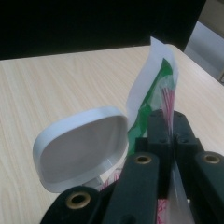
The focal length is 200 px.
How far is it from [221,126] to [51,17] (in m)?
0.680

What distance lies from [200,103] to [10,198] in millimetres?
397

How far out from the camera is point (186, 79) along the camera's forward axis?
0.515m

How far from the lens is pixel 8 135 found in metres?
0.337

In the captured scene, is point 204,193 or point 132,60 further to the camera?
point 132,60

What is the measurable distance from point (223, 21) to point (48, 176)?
183.5cm

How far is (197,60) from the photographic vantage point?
192.8 centimetres

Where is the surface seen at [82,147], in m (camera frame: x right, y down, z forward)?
(-0.021, 0.027, 0.160)

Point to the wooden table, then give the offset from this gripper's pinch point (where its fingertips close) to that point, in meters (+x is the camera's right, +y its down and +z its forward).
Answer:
[18, 99], offset (-0.191, -0.029, 0.282)

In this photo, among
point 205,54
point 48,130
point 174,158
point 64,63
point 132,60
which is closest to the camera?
point 174,158

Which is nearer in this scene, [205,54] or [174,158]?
[174,158]

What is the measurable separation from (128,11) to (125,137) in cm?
87.5

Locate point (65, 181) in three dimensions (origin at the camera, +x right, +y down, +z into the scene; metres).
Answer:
(-0.037, 0.058, 0.177)

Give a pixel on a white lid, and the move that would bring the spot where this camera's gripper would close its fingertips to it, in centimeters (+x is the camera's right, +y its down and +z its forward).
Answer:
(80, 148), offset (-5.0, 2.2, 5.1)

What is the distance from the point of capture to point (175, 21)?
3.836 feet

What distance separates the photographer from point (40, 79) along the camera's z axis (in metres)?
0.436

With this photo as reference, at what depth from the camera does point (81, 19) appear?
2.687 ft

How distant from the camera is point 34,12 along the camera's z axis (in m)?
0.730

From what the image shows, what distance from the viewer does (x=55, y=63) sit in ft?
1.572
